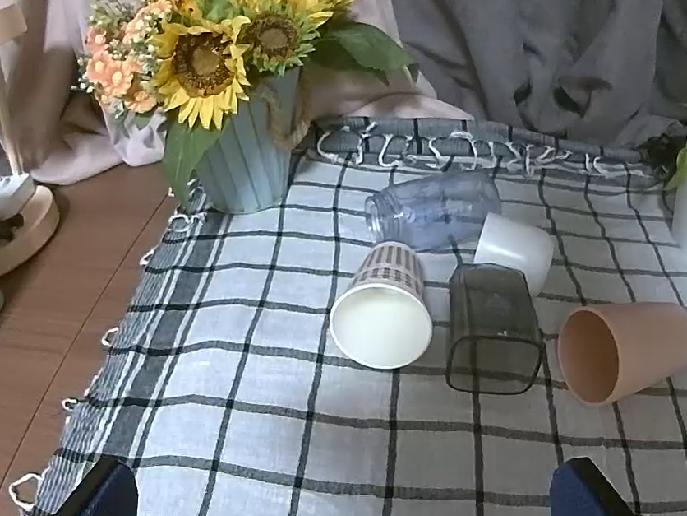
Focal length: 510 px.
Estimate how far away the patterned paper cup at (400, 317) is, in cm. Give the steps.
Real size ≈ 7.1 cm
Opposite edges: (351, 281), (430, 340)
Size in the image = √((430 - 351)² + (340 - 281)²) = 99 px
Depth = focal length × real size / size in the image = 510 × 7.1 / 99 = 36.6 cm
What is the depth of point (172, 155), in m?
0.427
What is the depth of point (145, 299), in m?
0.453
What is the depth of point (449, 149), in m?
0.599
